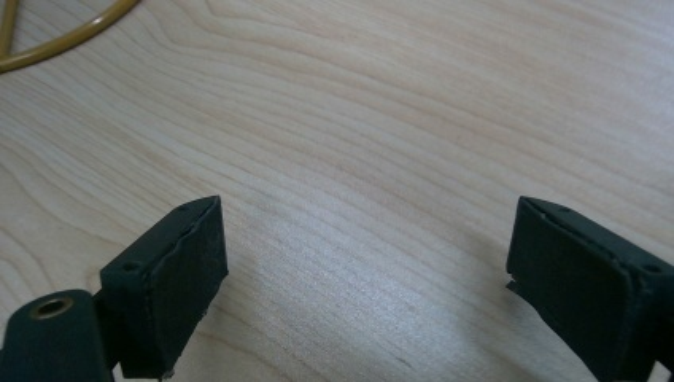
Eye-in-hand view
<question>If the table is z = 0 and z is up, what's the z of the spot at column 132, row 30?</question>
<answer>0.0 inches</answer>
